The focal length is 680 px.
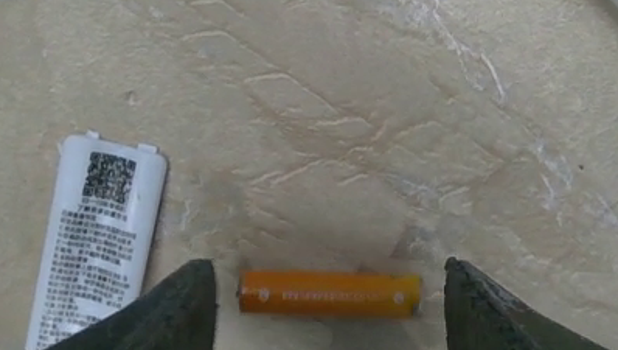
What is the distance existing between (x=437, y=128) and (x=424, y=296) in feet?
0.140

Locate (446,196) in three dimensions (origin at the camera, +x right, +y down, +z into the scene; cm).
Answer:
(3.3, 0.5, 15.9)

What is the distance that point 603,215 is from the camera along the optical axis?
159mm

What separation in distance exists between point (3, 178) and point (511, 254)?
0.122 m

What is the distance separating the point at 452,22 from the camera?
147mm

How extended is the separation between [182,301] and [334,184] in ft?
0.181

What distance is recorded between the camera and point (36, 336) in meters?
0.163

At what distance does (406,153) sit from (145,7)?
6.7 centimetres

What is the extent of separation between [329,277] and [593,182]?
6.6cm

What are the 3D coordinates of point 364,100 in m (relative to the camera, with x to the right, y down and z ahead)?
(0.013, -0.017, 0.153)

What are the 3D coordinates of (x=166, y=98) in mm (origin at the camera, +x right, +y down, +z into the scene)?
(-32, -17, 154)

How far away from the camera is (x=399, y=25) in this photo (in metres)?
0.147

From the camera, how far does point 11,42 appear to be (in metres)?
0.151

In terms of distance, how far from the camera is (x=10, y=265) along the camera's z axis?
16.7cm

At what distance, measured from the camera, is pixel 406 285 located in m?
0.158

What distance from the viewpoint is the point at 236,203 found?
16.1 centimetres

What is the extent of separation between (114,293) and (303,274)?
0.045 metres

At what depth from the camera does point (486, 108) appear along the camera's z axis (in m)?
0.152
